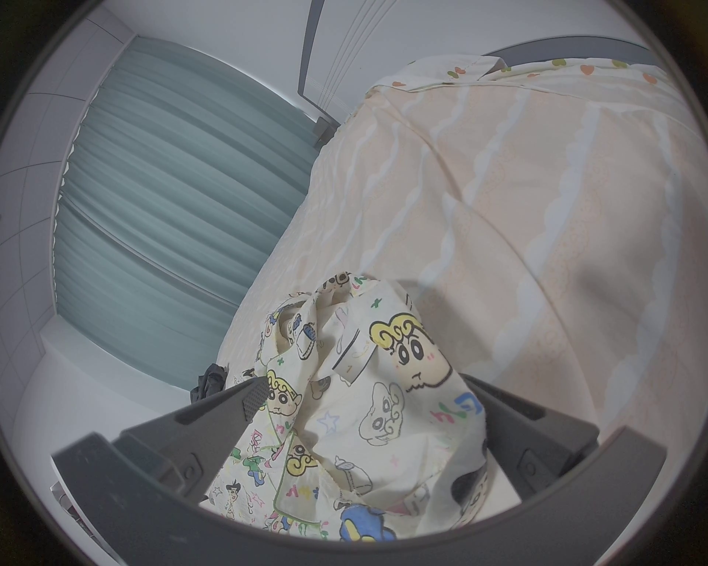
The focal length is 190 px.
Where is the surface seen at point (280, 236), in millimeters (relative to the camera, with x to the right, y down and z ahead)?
(-615, -389, 1521)

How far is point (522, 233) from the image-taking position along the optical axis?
0.088 m

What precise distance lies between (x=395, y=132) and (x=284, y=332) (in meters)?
0.307

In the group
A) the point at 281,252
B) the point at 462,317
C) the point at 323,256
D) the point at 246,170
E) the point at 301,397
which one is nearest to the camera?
the point at 462,317

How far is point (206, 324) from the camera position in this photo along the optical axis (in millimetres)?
1564

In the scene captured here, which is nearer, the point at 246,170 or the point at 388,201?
the point at 388,201

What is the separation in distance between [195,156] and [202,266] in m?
0.907

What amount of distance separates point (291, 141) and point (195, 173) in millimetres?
791

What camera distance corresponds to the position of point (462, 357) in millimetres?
97

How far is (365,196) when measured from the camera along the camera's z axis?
9.78 inches

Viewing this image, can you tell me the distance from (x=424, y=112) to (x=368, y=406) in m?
0.333

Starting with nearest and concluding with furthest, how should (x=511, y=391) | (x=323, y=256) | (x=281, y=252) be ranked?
1. (x=511, y=391)
2. (x=323, y=256)
3. (x=281, y=252)

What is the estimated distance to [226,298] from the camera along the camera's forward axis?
1560mm

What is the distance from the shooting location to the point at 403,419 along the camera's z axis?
0.263 ft

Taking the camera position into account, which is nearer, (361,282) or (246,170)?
(361,282)

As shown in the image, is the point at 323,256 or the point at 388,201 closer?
the point at 388,201

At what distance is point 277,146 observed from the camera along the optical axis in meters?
1.231

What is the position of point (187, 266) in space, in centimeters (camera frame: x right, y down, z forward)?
(-142.2, -13.1, 131.5)

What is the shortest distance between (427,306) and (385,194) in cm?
15.2

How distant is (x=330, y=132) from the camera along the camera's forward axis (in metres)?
1.116

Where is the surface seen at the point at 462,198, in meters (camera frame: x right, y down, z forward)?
(0.087, -0.067, 0.132)

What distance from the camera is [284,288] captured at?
0.454 metres

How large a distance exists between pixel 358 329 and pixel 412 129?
0.839 ft
